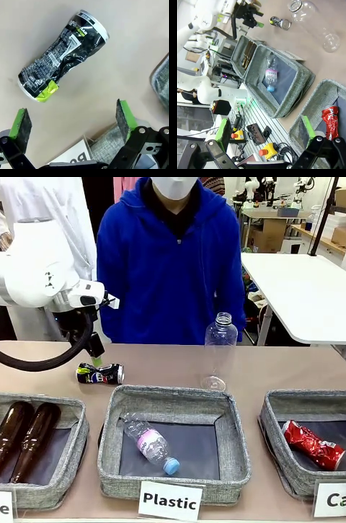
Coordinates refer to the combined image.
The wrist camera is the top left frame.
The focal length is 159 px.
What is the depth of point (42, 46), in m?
0.239
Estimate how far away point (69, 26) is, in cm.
20.2
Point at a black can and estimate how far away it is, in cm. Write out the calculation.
Location: (63, 56)
Edge pixels: (25, 93), (98, 20)
Size in the image = sqrt((98 - 25)**2 + (93 - 20)**2) = 103 px
True size ~ 13.0 cm
Depth = focal length * true size / size in the image = 159 * 13.0 / 103 = 20.1 cm
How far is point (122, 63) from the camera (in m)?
0.246
